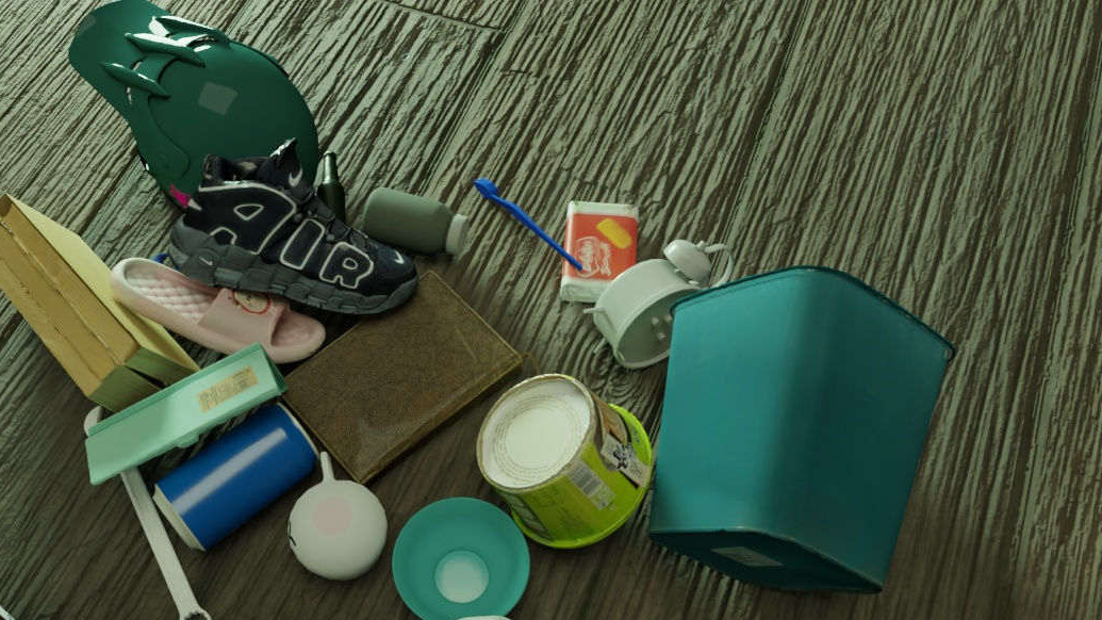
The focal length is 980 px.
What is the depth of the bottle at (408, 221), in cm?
105.8
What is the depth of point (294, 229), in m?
0.92
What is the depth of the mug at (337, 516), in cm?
90.1
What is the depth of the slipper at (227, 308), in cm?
98.5
